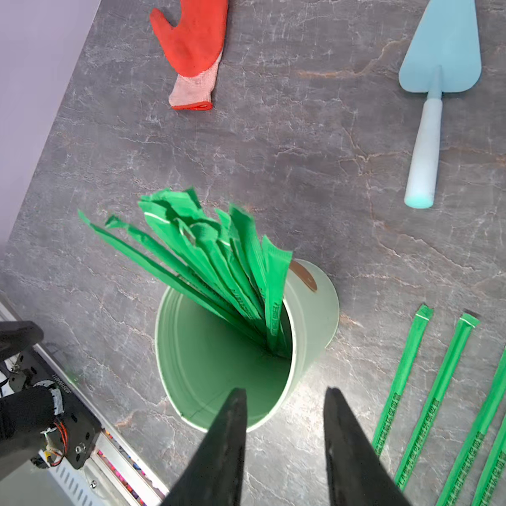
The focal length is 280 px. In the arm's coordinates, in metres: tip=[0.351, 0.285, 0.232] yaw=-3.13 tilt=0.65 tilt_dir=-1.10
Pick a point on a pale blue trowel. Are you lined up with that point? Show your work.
Pale blue trowel: pixel (441, 67)
Going straight down, the gripper lands at: (350, 319)
Gap right in the image ≈ 0.096 m
Gap up in the image ≈ 0.237 m
Image right, in the arm's axes = (cos(yaw), sin(yaw)) = (cos(-3.13), sin(-3.13)) = (-1.000, -0.012)
Image up, in the arm's axes = (-sin(yaw), cos(yaw)) = (0.012, -1.000)
Move = gap right * image right + gap up * image up = 0.096 * (-1.000, -0.012) + 0.237 * (0.012, -1.000) = (-0.093, -0.238) m
New position = tip + move = (0.351, 0.285) + (-0.093, -0.238) = (0.258, 0.047) m
Length of the move = sqrt((-0.093)^2 + (-0.238)^2) = 0.256 m
Lined up (within 0.02 m)? 0.256 >= 0.02, so no
